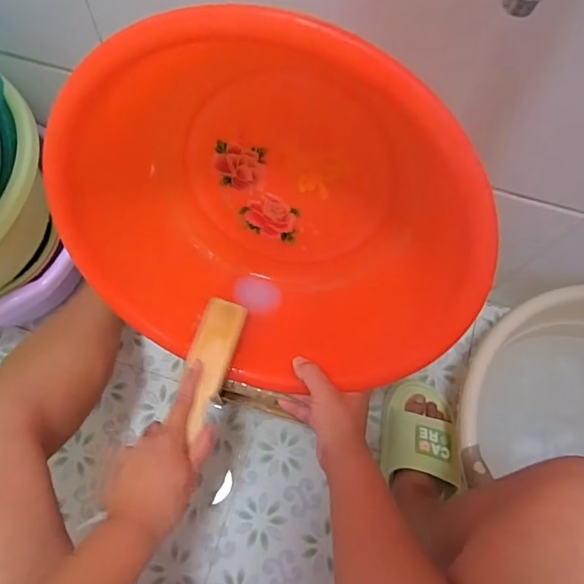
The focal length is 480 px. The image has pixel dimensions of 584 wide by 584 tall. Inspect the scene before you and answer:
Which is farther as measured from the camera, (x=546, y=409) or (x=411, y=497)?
(x=546, y=409)

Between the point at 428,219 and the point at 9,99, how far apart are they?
52.4 centimetres

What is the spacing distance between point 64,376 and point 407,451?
476mm

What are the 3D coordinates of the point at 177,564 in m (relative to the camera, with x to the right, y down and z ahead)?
(-0.167, 0.396, 0.701)

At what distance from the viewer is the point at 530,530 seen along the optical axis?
315 mm

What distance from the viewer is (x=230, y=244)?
56.1cm

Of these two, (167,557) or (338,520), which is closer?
(338,520)

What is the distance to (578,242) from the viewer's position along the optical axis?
0.655 metres

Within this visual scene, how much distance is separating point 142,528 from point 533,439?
1.946 feet

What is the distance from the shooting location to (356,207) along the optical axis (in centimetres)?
48.4

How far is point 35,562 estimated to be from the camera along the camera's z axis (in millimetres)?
410

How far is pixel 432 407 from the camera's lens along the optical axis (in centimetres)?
76.4

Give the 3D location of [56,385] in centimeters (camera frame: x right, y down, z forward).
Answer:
(-24.2, 9.6, 48.1)

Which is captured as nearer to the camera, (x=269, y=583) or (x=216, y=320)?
(x=216, y=320)

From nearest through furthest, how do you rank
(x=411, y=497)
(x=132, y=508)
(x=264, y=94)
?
(x=132, y=508) → (x=264, y=94) → (x=411, y=497)

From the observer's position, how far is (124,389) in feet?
2.526

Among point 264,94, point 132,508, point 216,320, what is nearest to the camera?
point 132,508

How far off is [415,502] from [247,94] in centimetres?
55.2

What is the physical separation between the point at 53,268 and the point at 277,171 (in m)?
0.379

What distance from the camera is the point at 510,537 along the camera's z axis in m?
0.320

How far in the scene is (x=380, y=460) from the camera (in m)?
0.751

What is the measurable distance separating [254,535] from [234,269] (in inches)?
16.11

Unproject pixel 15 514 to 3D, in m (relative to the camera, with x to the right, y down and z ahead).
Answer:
(-0.235, 0.189, 0.400)
